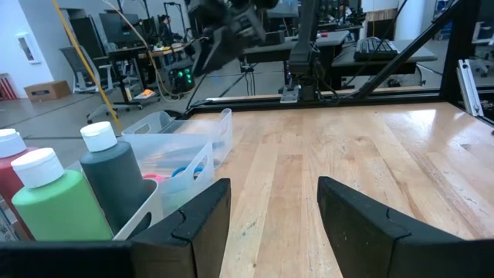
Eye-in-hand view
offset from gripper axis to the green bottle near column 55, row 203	0.160 m left / 0.055 m down
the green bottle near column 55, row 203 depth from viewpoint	0.192 m
